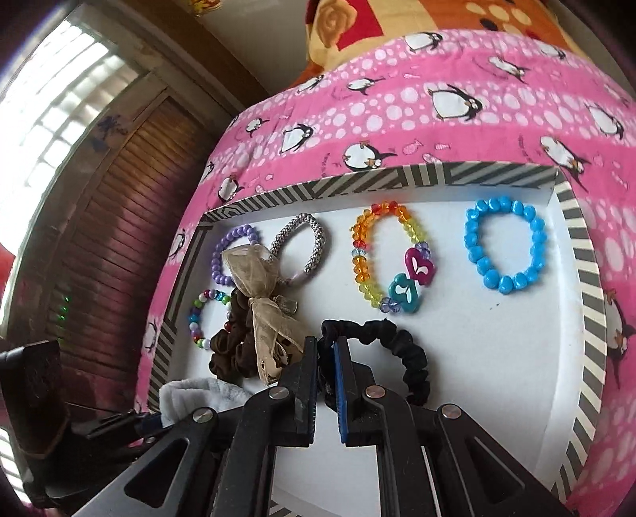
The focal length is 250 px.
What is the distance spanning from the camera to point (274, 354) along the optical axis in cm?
13.4

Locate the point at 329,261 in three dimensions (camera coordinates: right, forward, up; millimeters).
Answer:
(6, 179, 15)

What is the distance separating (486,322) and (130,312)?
55.0 centimetres

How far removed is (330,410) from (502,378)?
104 mm

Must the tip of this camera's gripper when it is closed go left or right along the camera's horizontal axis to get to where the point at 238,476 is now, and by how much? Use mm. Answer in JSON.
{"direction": "left", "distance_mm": 19}

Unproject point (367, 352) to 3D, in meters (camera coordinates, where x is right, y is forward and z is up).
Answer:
(0.028, 0.142, -0.042)

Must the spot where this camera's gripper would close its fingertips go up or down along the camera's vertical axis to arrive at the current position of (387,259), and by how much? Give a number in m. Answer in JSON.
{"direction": "up", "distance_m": 0.051}

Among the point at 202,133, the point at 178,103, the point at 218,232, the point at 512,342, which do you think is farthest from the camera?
the point at 202,133

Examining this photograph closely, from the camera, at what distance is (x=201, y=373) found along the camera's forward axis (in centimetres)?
20.7

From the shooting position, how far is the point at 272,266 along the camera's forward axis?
0.595 ft

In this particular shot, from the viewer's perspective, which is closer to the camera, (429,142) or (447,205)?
(447,205)

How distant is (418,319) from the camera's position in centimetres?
13.4

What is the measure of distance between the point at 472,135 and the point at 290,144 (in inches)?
8.23

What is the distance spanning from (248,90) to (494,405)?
816 millimetres

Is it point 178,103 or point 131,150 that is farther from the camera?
point 178,103

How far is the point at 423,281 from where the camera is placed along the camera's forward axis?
136 millimetres

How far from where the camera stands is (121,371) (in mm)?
352

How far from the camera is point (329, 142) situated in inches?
9.22

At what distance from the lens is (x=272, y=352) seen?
0.133 meters

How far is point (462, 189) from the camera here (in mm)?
132

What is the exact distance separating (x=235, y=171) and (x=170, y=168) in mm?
276

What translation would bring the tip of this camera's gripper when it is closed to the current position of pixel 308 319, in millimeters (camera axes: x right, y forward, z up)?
(-10, 41, 11)

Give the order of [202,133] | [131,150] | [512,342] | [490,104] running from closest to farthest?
1. [512,342]
2. [490,104]
3. [131,150]
4. [202,133]

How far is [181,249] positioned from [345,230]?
0.250 metres

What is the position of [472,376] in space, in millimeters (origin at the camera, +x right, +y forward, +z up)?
(81, 106, -50)

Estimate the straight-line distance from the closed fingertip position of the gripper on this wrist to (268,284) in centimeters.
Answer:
6.4

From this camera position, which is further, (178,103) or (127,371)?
(178,103)
